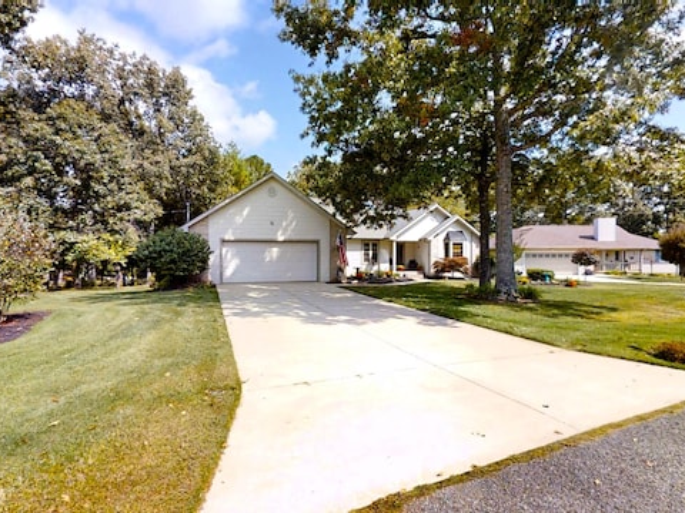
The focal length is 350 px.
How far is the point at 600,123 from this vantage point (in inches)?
369

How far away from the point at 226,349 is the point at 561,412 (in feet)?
14.6

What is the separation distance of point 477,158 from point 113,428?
43.9 ft

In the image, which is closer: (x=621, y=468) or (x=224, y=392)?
(x=621, y=468)

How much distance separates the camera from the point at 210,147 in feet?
80.5

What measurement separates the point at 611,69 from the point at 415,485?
11.3m

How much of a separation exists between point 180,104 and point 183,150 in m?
3.21

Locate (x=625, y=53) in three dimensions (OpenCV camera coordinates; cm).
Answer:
(691, -499, 905)

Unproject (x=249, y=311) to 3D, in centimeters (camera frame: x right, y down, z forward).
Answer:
(-243, 141, 899)

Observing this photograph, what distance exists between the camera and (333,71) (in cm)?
1111

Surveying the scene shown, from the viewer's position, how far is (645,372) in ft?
15.5

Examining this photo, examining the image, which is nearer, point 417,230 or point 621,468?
point 621,468

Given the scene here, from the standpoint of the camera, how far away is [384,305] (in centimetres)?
1013

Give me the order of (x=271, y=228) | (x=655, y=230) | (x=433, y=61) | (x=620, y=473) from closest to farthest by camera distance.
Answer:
(x=620, y=473) → (x=433, y=61) → (x=271, y=228) → (x=655, y=230)

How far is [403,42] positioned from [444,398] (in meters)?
10.9

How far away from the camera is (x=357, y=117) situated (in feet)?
34.7

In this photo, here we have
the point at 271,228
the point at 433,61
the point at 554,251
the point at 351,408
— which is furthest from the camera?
the point at 554,251

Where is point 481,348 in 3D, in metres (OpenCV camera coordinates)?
(2.22, 1.48, 5.83)

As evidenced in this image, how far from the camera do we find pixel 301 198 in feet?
56.7

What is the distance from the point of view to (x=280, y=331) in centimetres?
690

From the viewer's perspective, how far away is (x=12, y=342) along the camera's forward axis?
5.80 m

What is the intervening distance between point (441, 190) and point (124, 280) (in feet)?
57.6

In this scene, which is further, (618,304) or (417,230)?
(417,230)
